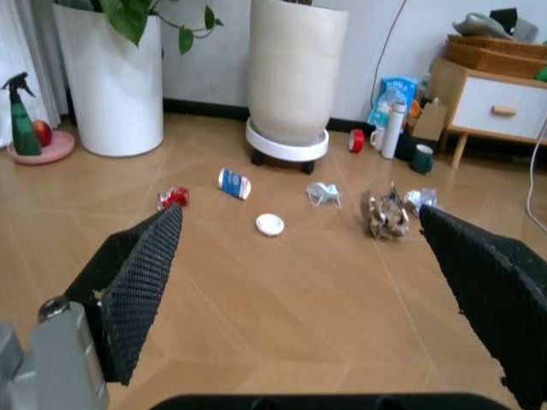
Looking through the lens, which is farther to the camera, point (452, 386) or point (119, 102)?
point (119, 102)

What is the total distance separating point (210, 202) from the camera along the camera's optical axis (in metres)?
1.03

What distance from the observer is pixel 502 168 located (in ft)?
5.46

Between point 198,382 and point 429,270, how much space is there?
0.76 metres

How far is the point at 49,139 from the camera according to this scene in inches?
45.16

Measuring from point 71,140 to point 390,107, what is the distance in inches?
62.63

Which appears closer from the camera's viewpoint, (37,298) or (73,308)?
(73,308)

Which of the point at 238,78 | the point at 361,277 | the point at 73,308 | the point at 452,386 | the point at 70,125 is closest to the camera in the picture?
the point at 73,308

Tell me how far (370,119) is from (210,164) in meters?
0.95

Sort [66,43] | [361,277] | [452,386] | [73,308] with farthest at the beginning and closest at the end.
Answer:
[66,43], [361,277], [452,386], [73,308]

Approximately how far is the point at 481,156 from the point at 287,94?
4.721 ft

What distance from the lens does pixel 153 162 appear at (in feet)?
3.90

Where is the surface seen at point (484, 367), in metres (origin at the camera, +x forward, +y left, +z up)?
(0.676, -0.519, -0.299)

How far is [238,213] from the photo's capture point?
1005 millimetres

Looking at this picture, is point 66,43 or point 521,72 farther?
point 521,72

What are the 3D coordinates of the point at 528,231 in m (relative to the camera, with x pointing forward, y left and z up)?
(1.177, -1.089, -0.084)

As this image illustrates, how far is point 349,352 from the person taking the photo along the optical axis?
659 mm

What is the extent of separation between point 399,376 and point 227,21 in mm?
1445

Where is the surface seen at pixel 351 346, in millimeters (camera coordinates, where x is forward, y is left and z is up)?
(671, -190, -258)

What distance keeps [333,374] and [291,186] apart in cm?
67.2

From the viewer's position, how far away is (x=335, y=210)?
3.610 feet

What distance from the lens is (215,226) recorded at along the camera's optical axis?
935 millimetres

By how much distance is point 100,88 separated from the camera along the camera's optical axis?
1054 mm
